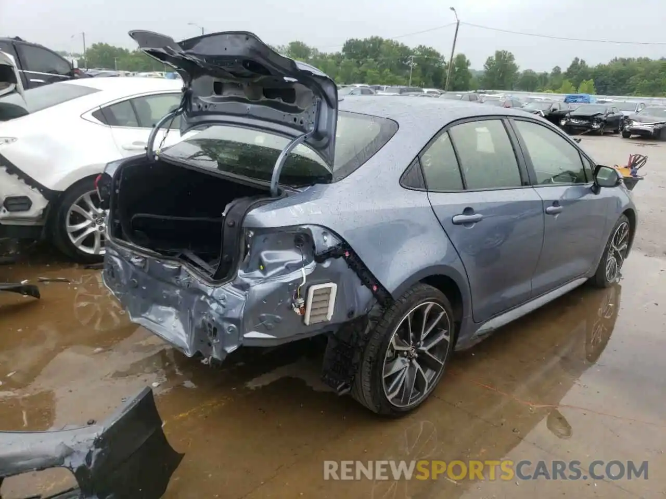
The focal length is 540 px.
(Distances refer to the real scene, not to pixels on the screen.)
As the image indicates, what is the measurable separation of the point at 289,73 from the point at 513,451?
2240mm

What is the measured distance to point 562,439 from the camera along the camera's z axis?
2.98 meters

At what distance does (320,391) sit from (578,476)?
1.46 meters

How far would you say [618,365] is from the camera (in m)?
3.82

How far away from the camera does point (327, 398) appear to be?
10.6ft

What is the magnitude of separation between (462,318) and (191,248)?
5.82ft

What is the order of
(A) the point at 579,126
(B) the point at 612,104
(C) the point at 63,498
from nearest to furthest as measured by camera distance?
(C) the point at 63,498, (A) the point at 579,126, (B) the point at 612,104

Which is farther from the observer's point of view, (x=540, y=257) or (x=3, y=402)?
(x=540, y=257)

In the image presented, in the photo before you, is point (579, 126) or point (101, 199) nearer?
point (101, 199)

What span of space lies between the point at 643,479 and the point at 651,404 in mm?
785

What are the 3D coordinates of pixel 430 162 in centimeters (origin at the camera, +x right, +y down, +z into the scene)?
(54, -48, 300)

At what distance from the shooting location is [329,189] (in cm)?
256

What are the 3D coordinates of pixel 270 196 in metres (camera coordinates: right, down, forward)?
(-0.29, -0.25, 2.48)

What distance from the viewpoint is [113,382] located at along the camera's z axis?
3252 millimetres

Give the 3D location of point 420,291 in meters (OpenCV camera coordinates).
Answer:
(0.46, 0.22, 2.86)

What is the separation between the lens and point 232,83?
288 centimetres

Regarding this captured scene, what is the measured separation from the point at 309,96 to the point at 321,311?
102cm

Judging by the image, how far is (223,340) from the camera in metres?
2.37

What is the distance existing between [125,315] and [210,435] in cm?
166

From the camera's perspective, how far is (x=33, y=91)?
17.9 ft

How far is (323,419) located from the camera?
9.95 ft

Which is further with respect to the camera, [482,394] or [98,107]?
[98,107]

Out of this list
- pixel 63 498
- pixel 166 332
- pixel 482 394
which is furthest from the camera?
pixel 482 394
